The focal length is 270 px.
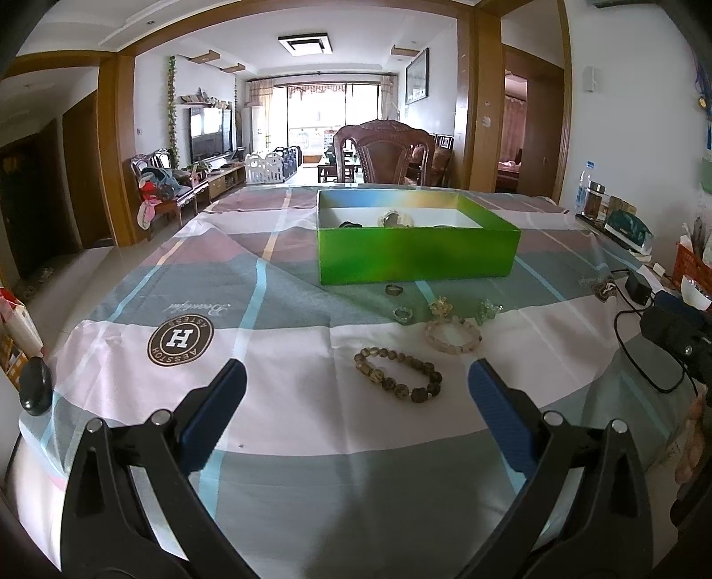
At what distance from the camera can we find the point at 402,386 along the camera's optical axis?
0.665ft

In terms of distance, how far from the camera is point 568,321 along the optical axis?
0.272 metres

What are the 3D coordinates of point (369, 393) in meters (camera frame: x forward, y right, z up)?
(0.202, 0.010, -0.087)

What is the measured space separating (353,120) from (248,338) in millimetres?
5985

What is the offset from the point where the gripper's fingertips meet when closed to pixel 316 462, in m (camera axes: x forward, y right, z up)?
(0.021, -0.026, -0.083)

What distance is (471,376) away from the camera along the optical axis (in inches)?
4.13

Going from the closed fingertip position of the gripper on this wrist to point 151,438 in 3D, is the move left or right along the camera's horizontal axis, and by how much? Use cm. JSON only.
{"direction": "left", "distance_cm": 5.5}

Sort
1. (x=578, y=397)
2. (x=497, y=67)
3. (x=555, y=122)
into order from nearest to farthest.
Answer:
(x=578, y=397), (x=497, y=67), (x=555, y=122)

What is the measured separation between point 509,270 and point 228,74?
5956mm

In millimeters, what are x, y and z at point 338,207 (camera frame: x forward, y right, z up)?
(480, -31, 135)

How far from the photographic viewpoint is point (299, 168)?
17.483 ft

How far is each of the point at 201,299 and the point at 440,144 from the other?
312.7 centimetres

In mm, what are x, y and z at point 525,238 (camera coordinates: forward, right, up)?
(510, 369, 97)

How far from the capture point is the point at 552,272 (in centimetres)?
38.2

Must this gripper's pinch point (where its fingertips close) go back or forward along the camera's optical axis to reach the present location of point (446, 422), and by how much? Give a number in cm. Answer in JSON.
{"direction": "forward", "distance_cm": 4.7}

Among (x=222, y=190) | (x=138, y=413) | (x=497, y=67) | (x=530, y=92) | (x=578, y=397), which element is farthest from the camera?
(x=222, y=190)

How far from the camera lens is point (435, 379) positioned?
209 mm

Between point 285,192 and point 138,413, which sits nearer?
point 138,413

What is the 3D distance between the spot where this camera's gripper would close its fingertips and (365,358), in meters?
0.108

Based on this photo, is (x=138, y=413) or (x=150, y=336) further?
(x=150, y=336)

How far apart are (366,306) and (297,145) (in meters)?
5.750

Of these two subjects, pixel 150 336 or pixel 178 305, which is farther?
pixel 178 305

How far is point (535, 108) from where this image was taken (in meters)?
2.337

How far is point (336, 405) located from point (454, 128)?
3120mm

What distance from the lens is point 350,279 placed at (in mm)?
330

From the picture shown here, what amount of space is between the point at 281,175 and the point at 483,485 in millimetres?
5089

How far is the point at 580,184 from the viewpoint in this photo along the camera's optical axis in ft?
2.592
